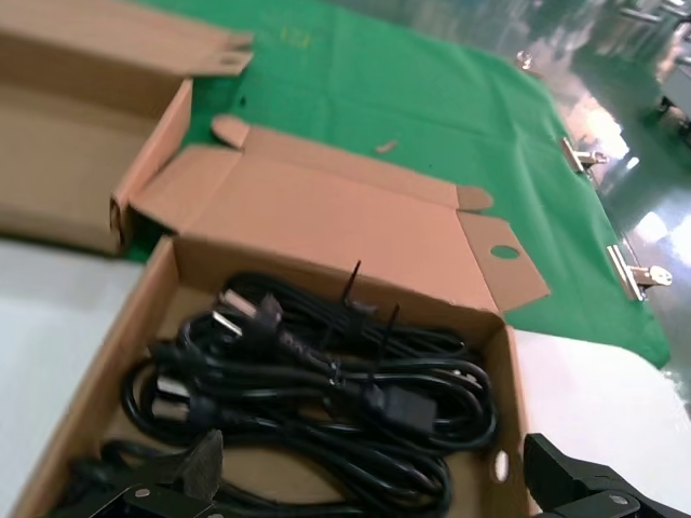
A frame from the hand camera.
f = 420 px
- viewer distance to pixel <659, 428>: 0.347 metres.
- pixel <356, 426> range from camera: 0.257 metres.
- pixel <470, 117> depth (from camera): 0.605 metres.
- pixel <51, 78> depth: 0.392 metres.
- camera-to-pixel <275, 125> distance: 0.472 metres.
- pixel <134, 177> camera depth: 0.297 metres.
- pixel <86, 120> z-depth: 0.397 metres.
